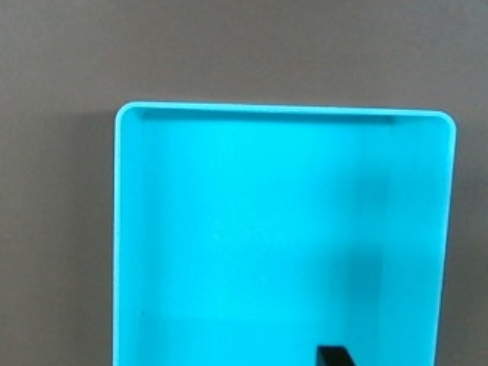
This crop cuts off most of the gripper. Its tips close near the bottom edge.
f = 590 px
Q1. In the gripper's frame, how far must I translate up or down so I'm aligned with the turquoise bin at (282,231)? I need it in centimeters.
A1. 6.1 down

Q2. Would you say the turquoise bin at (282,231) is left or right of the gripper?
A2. right

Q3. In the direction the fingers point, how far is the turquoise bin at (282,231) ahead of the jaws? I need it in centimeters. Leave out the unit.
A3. 35.7

